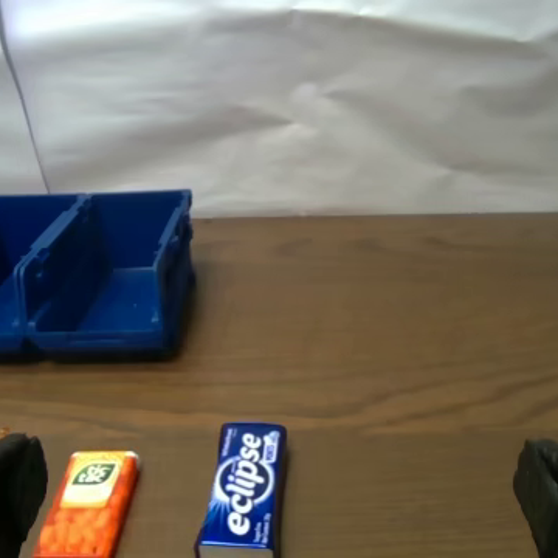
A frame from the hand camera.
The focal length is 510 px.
whats the distance to the blue pack at column 242, row 521 from the gripper fingers
(1) 17.3 centimeters
(2) 8.7 centimeters
(3) 2.2 centimeters
(4) 4.4 centimeters
1
How far ahead of the fingertips, along the approach axis, is the orange box at column 82, row 524?
(1) 3.3 centimeters
(2) 8.9 centimeters
(3) 5.4 centimeters
(4) 2.0 centimeters
2
What translation, sideways and vertical only, points the jaws at the orange box at column 82, row 524?
(1) 10.3 centimeters to the left, 15.0 centimeters up
(2) 10.3 centimeters to the right, 15.0 centimeters down
(3) 10.3 centimeters to the left, 15.0 centimeters down
(4) 10.3 centimeters to the right, 15.0 centimeters up
3
